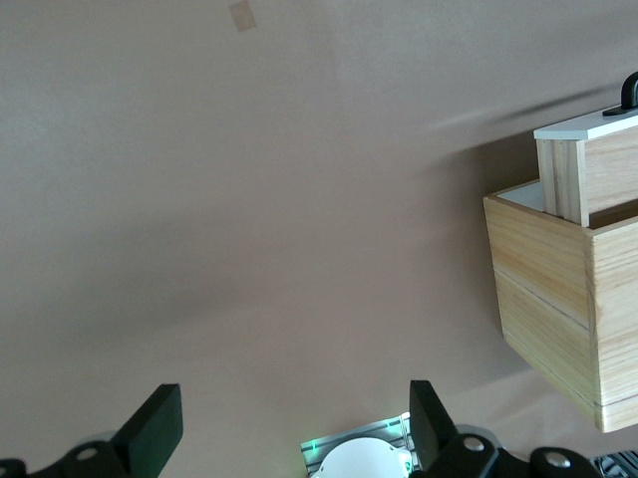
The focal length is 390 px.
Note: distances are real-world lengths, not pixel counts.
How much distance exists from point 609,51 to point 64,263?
78.2 centimetres

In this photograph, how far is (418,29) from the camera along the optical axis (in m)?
0.476

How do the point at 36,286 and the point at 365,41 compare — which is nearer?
the point at 365,41

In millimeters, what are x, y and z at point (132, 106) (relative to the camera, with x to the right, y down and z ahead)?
(-229, -166, 463)

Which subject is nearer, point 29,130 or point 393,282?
point 29,130

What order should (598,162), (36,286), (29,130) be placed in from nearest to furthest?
1. (598,162)
2. (29,130)
3. (36,286)

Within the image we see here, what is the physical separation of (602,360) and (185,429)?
589mm

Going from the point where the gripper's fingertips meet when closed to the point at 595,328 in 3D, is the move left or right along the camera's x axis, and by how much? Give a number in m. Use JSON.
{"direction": "right", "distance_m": 0.298}

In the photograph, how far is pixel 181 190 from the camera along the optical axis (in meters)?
0.501

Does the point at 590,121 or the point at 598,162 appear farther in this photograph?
the point at 598,162

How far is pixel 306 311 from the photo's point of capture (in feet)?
1.901

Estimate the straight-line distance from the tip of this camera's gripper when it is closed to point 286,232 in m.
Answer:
0.383

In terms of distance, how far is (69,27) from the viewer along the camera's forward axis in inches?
16.94

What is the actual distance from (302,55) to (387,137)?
0.149m

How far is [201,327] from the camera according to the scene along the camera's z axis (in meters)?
0.566

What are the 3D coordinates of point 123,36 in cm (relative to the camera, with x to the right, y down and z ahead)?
(-22.9, -23.8, 44.0)

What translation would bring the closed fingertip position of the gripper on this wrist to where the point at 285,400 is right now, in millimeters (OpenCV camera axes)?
(-49, 194, 462)

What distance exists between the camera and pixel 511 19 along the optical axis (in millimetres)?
486

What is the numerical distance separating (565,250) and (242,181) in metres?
0.389

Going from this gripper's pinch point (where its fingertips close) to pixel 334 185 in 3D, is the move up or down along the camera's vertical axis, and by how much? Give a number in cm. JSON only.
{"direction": "up", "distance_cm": 14.0}

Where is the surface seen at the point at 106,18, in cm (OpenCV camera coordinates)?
(-24.4, -25.4, 43.2)

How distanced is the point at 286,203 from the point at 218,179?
0.094m

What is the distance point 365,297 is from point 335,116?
26.5 cm

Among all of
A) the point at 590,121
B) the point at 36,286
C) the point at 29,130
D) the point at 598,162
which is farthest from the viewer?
the point at 36,286

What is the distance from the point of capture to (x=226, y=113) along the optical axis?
0.479m

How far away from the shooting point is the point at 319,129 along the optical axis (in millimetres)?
499

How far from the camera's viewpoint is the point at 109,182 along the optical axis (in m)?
0.487
